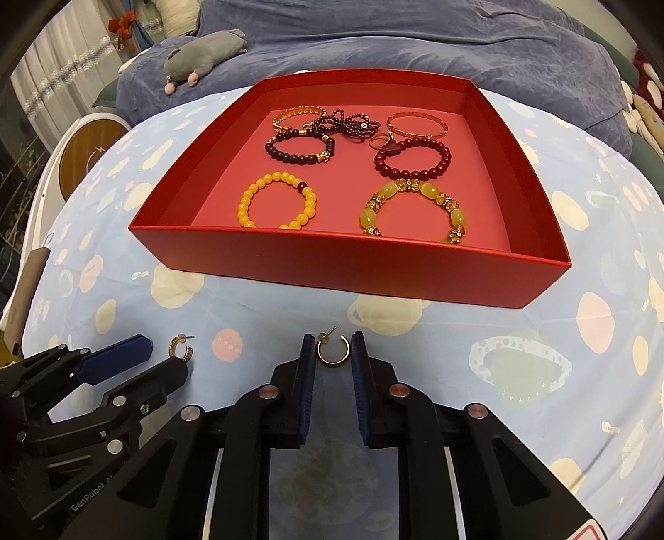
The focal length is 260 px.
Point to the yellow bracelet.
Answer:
(275, 202)

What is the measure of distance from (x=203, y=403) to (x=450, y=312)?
144 mm

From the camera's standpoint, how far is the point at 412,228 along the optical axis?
0.506ft

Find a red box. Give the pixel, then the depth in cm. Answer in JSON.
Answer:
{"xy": [348, 270], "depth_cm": 11.8}

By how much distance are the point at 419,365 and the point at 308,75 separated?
300 mm

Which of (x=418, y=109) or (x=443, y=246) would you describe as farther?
(x=418, y=109)

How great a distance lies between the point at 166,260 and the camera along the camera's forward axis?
0.15m

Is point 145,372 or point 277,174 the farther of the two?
point 277,174

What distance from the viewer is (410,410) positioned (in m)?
0.07

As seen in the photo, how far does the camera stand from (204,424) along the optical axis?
0.208 ft

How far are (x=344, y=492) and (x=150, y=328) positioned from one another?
0.517ft

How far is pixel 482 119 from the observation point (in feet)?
0.57

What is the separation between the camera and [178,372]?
113 millimetres

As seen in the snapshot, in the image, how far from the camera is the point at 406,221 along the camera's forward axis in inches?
6.21

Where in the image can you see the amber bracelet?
(415, 210)

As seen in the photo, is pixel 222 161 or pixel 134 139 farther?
pixel 134 139

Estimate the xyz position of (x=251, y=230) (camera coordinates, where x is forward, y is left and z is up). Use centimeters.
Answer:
(10.3, 3.5, 2.1)

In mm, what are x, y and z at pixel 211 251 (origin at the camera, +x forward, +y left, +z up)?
(126, 66, 15)

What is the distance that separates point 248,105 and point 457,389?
0.31 m

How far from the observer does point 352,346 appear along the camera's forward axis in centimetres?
11.2
